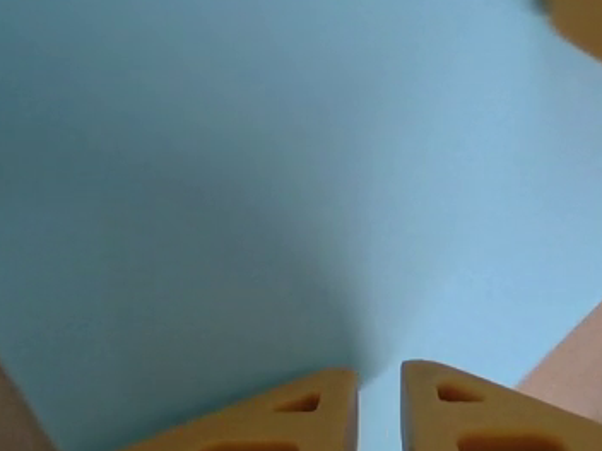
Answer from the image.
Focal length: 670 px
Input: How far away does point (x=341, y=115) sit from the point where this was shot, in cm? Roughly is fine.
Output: The camera is 8cm from point (x=341, y=115).
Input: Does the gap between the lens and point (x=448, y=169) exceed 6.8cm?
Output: yes
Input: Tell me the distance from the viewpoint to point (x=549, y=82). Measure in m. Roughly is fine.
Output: Roughly 0.10m from the viewpoint.
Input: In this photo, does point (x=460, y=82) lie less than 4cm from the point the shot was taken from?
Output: no
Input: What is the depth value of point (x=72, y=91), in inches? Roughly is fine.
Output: Roughly 2in.
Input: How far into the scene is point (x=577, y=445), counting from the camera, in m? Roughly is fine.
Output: About 0.07m.
